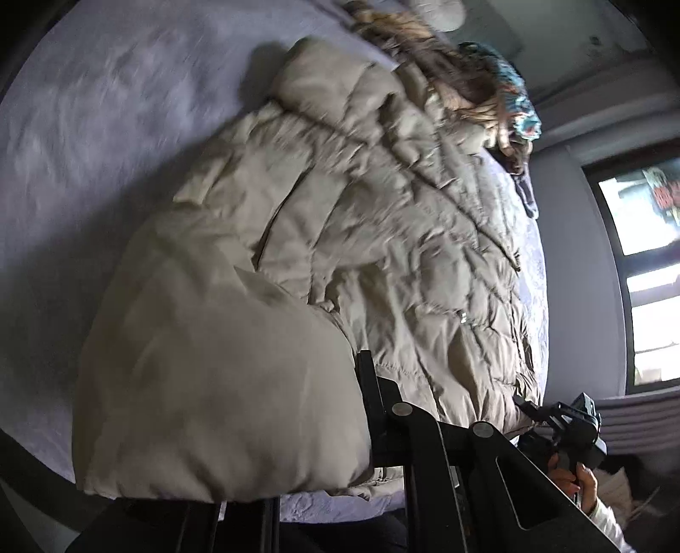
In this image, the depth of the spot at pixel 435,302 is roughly 242 millimetres.
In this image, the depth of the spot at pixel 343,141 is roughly 251 millimetres.
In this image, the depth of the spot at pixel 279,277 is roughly 175 millimetres.
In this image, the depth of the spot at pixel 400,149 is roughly 294 millimetres.
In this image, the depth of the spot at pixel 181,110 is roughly 172 millimetres.
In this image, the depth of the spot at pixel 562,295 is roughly 986 millimetres.
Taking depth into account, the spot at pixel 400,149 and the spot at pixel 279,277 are 237 millimetres apart.
